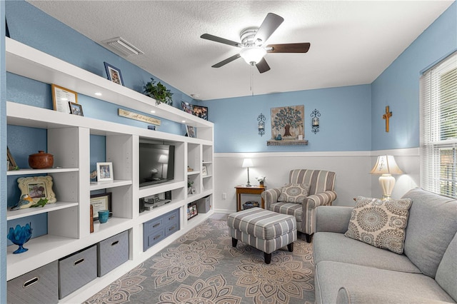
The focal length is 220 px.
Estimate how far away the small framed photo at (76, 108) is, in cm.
221.5
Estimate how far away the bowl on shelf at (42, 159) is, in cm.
173.6
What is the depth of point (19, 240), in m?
1.60
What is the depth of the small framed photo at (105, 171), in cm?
243.9
